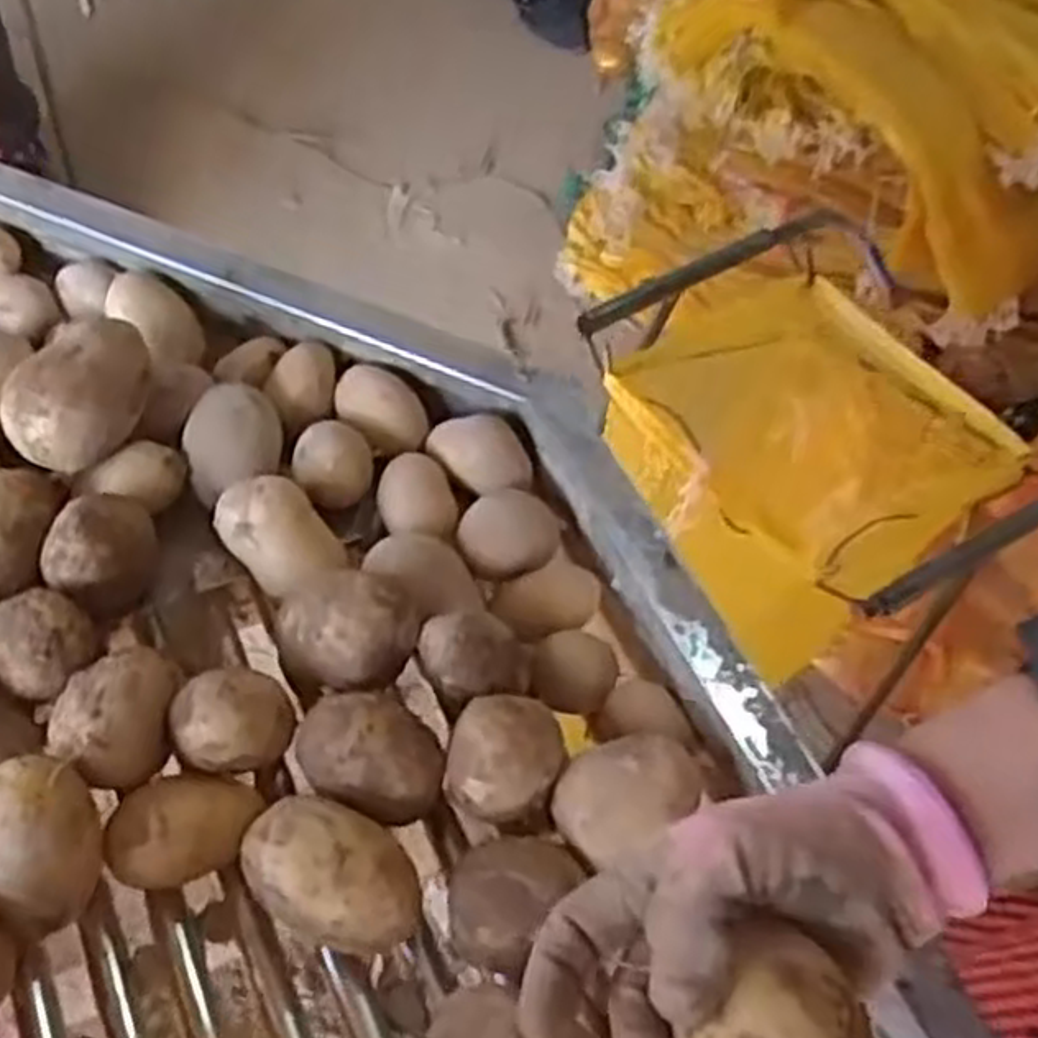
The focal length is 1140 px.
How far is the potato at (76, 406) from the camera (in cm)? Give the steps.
Edges: (18, 454), (141, 337)
Actual size ~ 8.5 cm
Size in pixels = sqrt((141 - 18)**2 + (454 - 337)**2) = 170 px
Distance from the camera = focal length * actual size / size in pixels = 1140 * 8.5 / 170 = 57.0 cm
